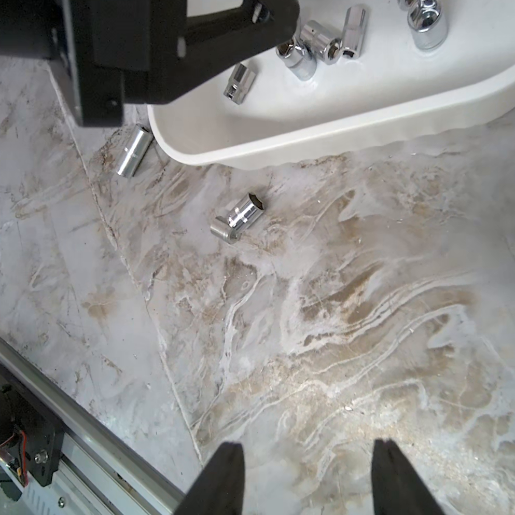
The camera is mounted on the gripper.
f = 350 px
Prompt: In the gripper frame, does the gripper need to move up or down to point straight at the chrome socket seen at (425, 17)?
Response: up

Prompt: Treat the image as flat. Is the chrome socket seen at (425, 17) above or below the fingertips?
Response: above

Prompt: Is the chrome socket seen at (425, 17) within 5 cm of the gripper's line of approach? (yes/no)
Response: no

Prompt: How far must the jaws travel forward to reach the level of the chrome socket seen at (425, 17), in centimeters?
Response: roughly 17 cm

